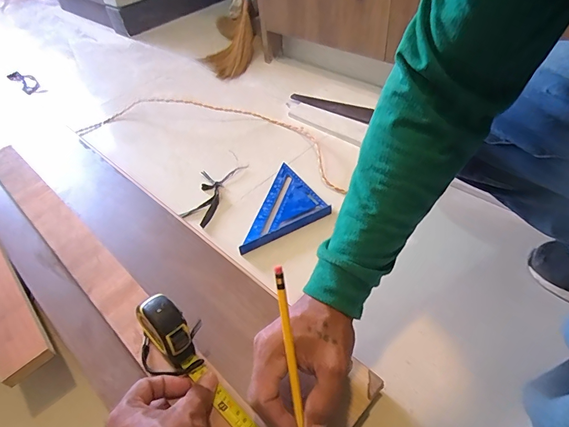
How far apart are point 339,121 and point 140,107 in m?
0.521

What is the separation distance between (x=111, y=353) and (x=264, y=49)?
38.07 inches

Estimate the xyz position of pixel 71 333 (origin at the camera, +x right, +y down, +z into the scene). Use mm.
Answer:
(-268, 151, 487)

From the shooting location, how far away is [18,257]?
0.573 metres

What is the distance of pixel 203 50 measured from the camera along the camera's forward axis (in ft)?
5.016

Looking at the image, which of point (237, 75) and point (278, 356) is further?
point (237, 75)

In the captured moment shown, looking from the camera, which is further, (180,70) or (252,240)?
(180,70)

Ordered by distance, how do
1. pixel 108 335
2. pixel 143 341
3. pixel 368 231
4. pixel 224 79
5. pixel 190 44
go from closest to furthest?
pixel 368 231, pixel 143 341, pixel 108 335, pixel 224 79, pixel 190 44

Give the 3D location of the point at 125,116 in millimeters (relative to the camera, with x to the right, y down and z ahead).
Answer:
(-413, -252, 1004)

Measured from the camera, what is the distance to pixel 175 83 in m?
1.133

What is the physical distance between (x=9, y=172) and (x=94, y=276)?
1.162ft

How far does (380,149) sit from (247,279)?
0.863ft

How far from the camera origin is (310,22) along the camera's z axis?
3.181ft

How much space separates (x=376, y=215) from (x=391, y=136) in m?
0.076

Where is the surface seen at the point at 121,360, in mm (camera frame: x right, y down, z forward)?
(-198, 179, 471)

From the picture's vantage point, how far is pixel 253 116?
37.45 inches

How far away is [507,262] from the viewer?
59.2cm

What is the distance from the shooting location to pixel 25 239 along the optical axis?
0.608 metres

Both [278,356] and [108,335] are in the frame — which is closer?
[278,356]

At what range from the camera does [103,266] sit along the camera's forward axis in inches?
20.90

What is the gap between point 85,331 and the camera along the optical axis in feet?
1.622

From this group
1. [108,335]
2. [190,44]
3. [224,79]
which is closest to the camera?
[108,335]

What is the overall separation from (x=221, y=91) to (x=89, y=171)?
0.477 m
